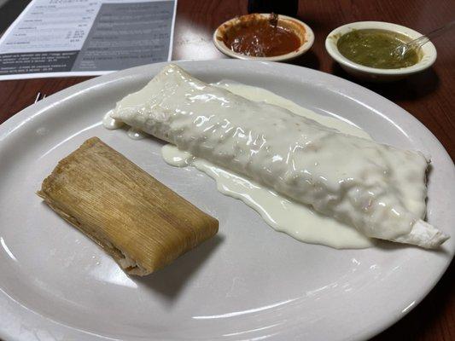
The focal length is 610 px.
Which is the more faraway one, the red sauce in bowl at x=261, y=37 or the folded corn husk? -> The red sauce in bowl
Camera-to-green salsa at x=376, y=49 range in m? -> 0.585 metres
What distance separates the white bowl at x=375, y=72 from the camera in m? -> 0.538 metres
Guess how far pixel x=241, y=277 is from the lens. (in m) -> 0.423 metres
Give me the range from the camera to pixel x=198, y=268. (in m) -> 0.428 metres
Tell me how far into the scene pixel x=248, y=267 sits, measured from the camera. (in m) -> 0.428 metres
how far away is pixel x=178, y=277 from the camera in this shot
(in m) -> 0.423 metres
